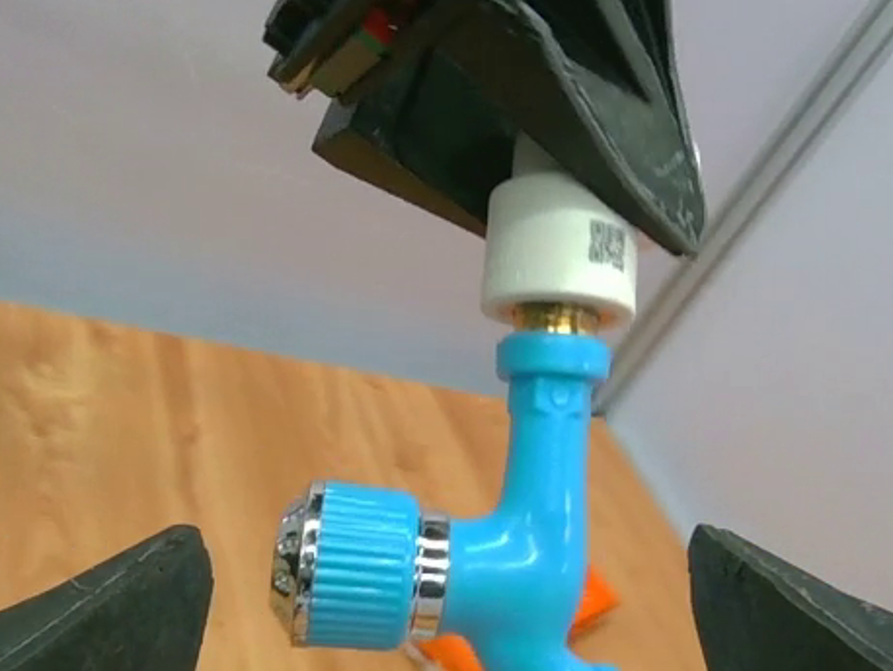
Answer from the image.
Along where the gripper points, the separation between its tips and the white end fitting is 7.1 cm.
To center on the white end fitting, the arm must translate right.
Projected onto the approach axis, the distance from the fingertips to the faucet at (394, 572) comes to 0.9 cm.
